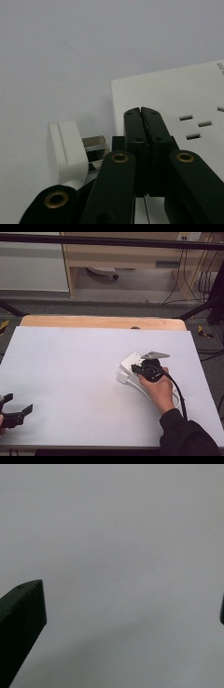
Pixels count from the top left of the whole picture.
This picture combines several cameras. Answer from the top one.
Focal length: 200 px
distance from camera to the plug at (68,149) (inches)?
Answer: 4.3
what is distance of the surface at (134,13) to the camera
[inches]
Answer: 9.1
Quick one: how much further out is the surface at (148,10) than the surface at (164,67) (inches)?
Answer: 2.1
How long would a straight line from the plug at (68,149) to the surface at (67,138) be (inches)?
Answer: 0.3
